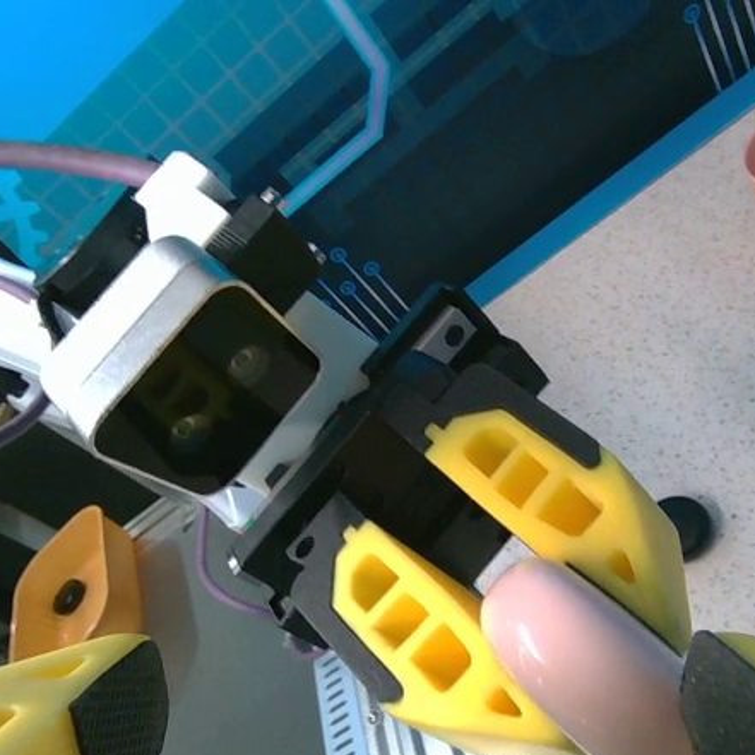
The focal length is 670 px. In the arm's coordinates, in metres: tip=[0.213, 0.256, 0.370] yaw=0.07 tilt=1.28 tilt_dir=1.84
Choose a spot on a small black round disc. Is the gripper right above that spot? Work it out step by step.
Small black round disc: pixel (690, 517)
Going straight down, the gripper lands at: (547, 744)
Error right in the image ≈ -0.005 m (as if seen from straight overhead; perspective puts the point's pixel right of the landing spot)
Error up in the image ≈ 0.227 m
Image right, in the arm's axes = (cos(yaw), sin(yaw)) = (cos(0.07), sin(0.07)) = (0.998, 0.070)
Image up, in the arm's axes = (-sin(yaw), cos(yaw)) = (-0.070, 0.998)
Move = error right * image right + error up * image up = -0.005 * (0.998, 0.070) + 0.227 * (-0.070, 0.998) = (-0.021, 0.226) m
Goal = tip + move = (0.213, 0.256) + (-0.021, 0.226) = (0.192, 0.482) m
Length of the move = sqrt((-0.021)^2 + 0.226^2) = 0.227 m
Lined up (within 0.02 m)? 0.227 >= 0.02, so no
